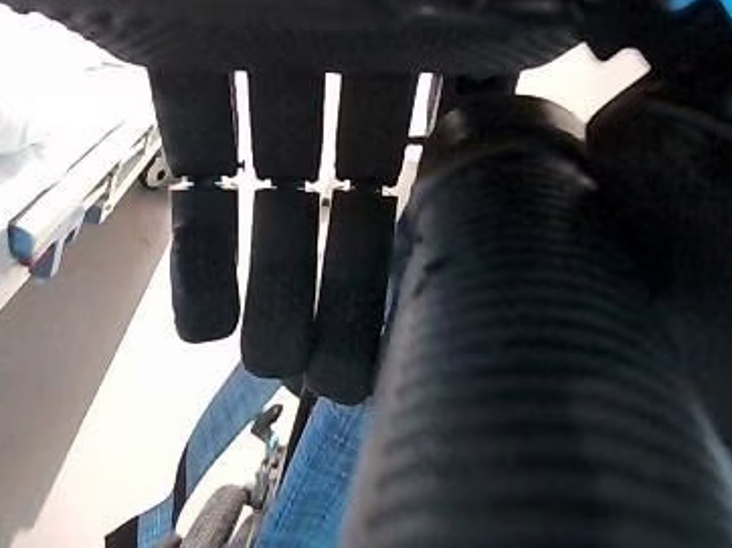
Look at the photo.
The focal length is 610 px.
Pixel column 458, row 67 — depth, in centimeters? It's 7.1 centimeters away.
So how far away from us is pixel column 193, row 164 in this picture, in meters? That's 0.115 meters.
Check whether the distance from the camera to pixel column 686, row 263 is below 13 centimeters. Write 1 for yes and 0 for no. 1
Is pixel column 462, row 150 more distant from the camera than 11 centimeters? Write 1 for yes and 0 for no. 0
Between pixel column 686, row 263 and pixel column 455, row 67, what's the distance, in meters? About 0.033 meters.
